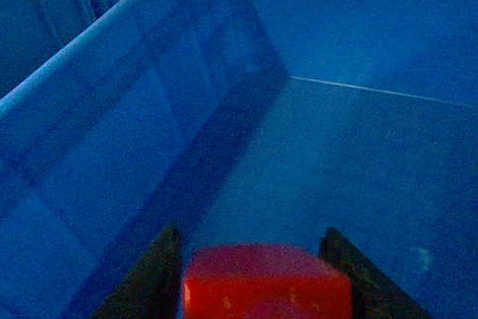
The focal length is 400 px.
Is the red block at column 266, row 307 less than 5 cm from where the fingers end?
yes
